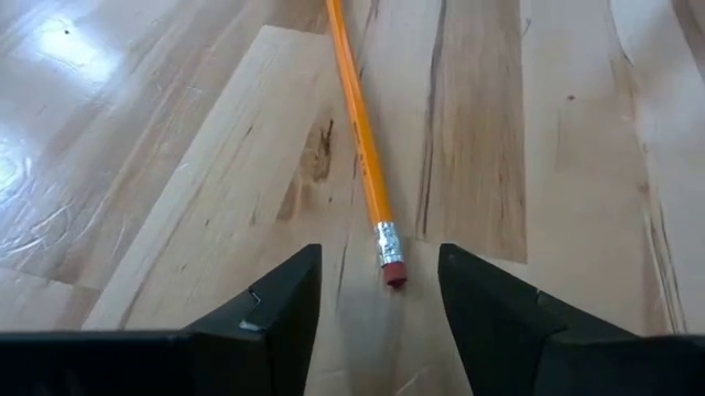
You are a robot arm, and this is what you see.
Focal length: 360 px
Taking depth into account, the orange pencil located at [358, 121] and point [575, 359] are 11.6 cm apart.
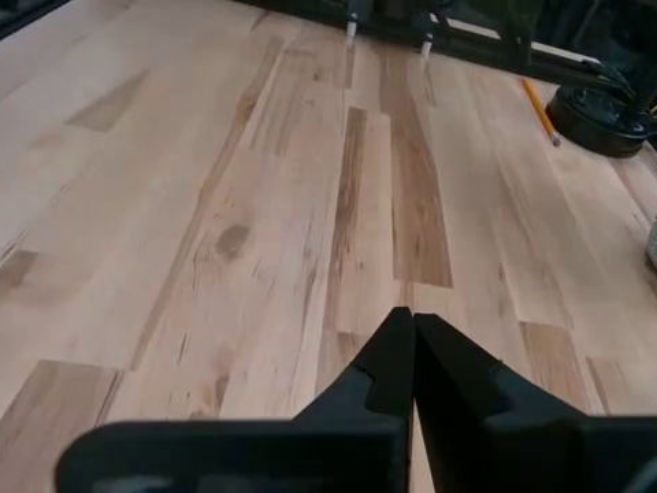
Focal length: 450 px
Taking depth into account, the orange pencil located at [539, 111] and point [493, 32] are 20.1 cm apart.
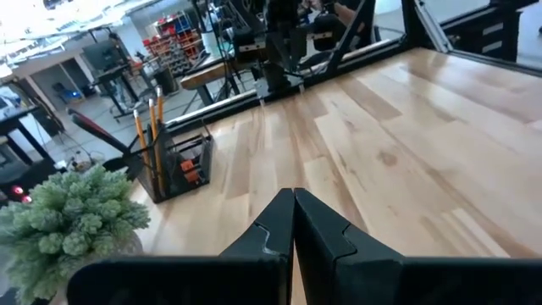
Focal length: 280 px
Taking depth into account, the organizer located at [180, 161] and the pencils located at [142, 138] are 7.8 cm apart.
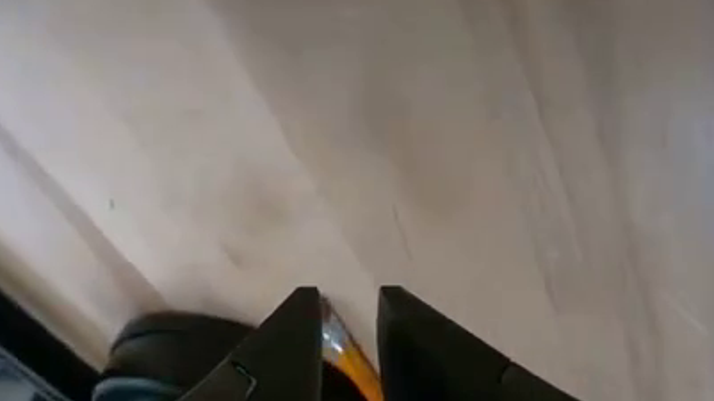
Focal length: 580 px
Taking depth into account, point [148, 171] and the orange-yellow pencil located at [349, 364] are 9.2 cm apart.
